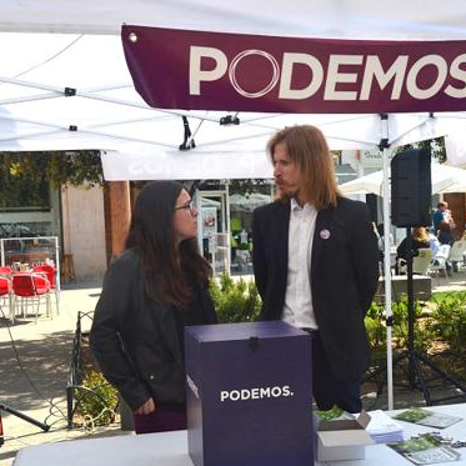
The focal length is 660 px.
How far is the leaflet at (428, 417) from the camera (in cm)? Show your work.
Opposite edges: (392, 418), (462, 419)
Actual span ~ 24.2 cm
Span in the image = sqrt((462 - 392)**2 + (419 - 418)**2) = 70 px
Depth = focal length * actual span / span in the image = 660 * 24.2 / 70 = 228.2 cm
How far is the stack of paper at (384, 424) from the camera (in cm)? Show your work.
Opposite edges: (365, 429), (403, 429)
Actual span ~ 11.8 cm
Span in the image = 403 - 365 = 38 px
Depth = focal length * actual span / span in the image = 660 * 11.8 / 38 = 204.9 cm
